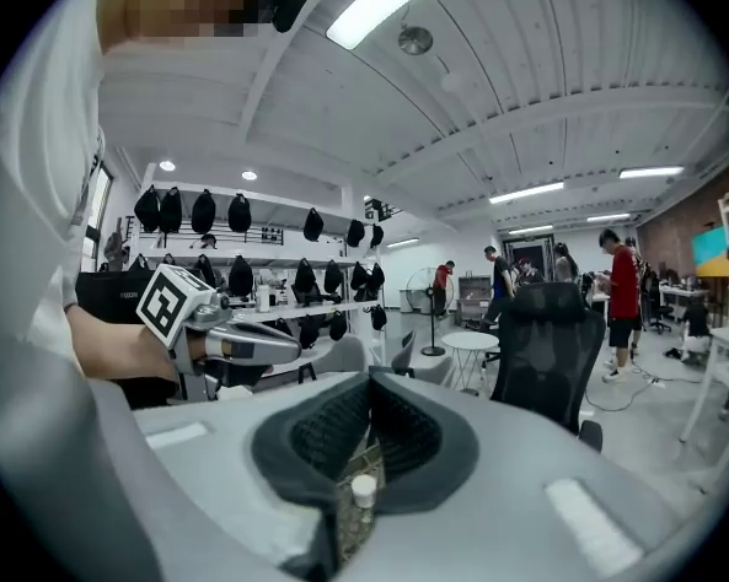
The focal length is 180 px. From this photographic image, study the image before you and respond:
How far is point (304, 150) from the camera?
1873 millimetres

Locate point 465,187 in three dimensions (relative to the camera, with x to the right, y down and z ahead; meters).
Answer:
(1.853, -1.906, 2.852)

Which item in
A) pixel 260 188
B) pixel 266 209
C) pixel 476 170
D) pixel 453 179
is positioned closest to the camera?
pixel 266 209

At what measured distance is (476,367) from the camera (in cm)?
217.8

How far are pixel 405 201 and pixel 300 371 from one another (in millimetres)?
3134

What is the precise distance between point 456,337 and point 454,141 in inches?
85.35

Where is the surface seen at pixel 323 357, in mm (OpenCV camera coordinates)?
(-323, 534, 1428)

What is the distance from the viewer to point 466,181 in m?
2.636

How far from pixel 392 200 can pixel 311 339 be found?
8.546ft

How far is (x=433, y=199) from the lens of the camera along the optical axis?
3.448 metres

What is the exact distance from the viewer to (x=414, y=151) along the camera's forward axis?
2.044 meters

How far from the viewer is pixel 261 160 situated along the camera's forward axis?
1693 mm

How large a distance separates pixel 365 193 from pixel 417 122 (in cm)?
124.1

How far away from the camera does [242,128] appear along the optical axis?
3.947 feet

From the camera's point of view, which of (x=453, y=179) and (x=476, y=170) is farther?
(x=453, y=179)

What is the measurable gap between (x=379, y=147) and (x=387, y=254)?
165.80 inches

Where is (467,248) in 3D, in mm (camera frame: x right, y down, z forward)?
(2749, -1112, 4452)

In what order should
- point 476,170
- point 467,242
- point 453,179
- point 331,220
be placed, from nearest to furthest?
point 331,220, point 476,170, point 453,179, point 467,242

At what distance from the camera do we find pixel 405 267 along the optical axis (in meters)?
5.672

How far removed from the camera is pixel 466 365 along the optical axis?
2.316 metres

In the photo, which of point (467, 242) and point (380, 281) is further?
point (467, 242)

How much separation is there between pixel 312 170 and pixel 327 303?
5.673 ft

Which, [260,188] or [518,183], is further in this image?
[260,188]
